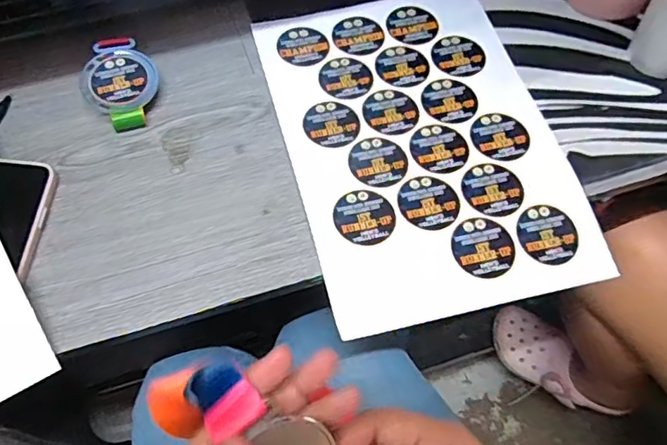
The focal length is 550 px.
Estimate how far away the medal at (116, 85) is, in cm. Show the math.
Edge pixels: (119, 37), (119, 133)
Physical size ≈ 8.1 cm
Size in pixels = 133 - 37 = 96 px
Distance = focal length × physical size / size in pixels = 550 × 8.1 / 96 = 46.4 cm
